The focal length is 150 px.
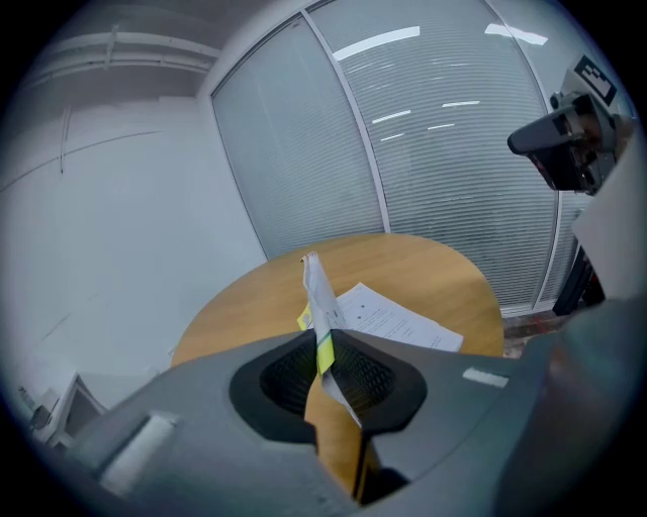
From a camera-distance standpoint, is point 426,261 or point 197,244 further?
point 197,244

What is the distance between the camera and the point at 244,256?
4.299 feet

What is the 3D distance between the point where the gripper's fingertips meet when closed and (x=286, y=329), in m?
0.27

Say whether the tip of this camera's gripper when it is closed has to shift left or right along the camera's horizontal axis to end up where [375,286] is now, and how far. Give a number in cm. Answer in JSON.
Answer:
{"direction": "right", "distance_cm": 12.7}

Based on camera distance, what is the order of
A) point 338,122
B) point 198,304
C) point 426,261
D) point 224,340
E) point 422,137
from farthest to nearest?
point 198,304 → point 338,122 → point 422,137 → point 426,261 → point 224,340

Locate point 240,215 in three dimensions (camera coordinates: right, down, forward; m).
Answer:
(-0.761, -0.370, 1.264)

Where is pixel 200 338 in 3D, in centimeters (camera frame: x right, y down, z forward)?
(-38.4, 25.9, 36.5)

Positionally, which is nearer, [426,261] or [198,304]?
[426,261]

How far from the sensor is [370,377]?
0.197 ft

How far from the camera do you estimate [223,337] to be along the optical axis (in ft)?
1.15

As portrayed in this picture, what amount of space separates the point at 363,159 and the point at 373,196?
212 mm

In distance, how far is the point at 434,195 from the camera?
25.70 inches

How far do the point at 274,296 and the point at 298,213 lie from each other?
71.3cm

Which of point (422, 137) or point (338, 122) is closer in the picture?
point (422, 137)

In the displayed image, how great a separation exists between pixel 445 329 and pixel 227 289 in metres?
0.85

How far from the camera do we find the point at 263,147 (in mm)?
931

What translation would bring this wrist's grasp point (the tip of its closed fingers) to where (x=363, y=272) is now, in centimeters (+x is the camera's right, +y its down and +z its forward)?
(11.6, -0.3, 35.7)

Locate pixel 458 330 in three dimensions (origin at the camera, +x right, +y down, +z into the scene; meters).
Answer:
(0.227, 0.126, 0.192)

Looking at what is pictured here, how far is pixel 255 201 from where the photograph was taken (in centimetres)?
118.4

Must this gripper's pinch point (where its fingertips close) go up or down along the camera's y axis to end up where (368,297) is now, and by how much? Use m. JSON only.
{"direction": "down", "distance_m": 0.043}

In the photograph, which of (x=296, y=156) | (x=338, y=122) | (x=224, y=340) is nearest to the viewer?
(x=224, y=340)

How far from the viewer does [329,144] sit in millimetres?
761

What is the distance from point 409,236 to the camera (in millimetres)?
611

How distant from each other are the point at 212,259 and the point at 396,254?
4.432ft

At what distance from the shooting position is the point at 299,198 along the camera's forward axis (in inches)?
39.22

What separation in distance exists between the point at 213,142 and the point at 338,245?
152.4 centimetres

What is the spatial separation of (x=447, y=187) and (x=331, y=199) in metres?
0.65
